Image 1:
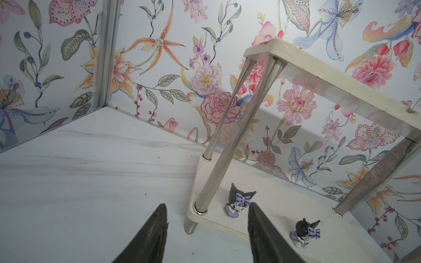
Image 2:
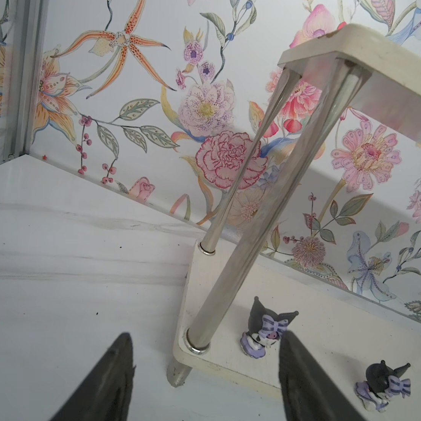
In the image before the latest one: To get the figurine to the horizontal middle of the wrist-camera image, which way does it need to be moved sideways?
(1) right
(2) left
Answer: (2)
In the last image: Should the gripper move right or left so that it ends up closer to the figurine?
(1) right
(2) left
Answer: (1)
